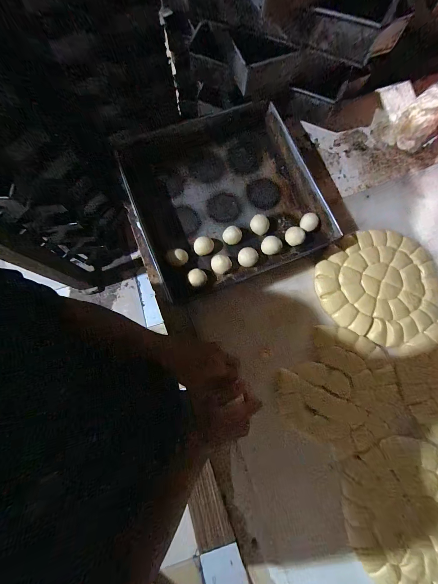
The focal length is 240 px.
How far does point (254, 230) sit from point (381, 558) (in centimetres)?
71.8

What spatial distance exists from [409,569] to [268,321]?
530mm

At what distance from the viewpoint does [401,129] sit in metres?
0.643

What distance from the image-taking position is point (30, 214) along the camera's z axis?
1010 millimetres

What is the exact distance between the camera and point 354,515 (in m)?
0.465

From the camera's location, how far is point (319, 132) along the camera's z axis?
675 mm

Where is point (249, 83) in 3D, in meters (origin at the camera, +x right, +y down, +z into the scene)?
(0.074, -0.503, 0.567)

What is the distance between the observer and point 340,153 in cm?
66.4

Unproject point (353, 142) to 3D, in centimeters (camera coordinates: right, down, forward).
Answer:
(38.5, -43.0, 67.6)

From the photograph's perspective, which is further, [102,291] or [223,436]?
[102,291]

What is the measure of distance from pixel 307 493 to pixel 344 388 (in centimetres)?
22.6

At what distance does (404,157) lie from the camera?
0.654 metres

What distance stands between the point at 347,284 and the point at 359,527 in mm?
491

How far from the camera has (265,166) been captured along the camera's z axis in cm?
64.4

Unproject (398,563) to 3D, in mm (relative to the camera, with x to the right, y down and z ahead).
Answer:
(340, 515, 447)

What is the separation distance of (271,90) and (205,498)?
1.630 m

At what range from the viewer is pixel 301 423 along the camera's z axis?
502mm

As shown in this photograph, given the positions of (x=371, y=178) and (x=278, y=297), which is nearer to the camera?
(x=278, y=297)

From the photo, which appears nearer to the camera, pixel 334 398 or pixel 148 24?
pixel 334 398

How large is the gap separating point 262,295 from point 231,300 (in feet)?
0.246

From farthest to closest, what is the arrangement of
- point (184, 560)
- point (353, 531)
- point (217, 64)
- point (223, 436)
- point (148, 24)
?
1. point (184, 560)
2. point (148, 24)
3. point (217, 64)
4. point (353, 531)
5. point (223, 436)

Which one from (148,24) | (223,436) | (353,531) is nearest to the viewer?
(223,436)

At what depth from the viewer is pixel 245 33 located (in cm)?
50.9
